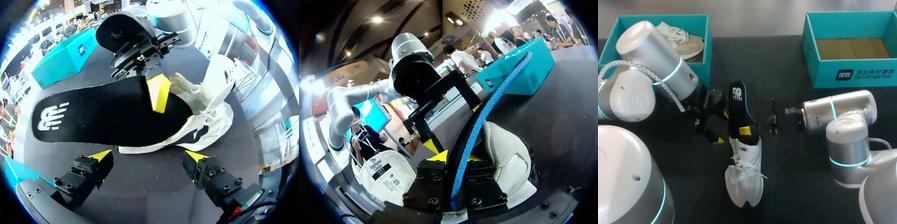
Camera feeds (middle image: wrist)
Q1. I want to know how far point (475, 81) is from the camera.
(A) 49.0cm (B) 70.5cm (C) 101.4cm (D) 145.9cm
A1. D

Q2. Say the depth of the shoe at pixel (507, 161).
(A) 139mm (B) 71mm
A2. B

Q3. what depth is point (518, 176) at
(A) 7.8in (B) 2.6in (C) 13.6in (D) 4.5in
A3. B

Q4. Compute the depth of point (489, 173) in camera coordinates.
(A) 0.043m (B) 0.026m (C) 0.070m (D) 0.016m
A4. C

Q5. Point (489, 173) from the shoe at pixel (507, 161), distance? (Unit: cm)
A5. 2.0cm

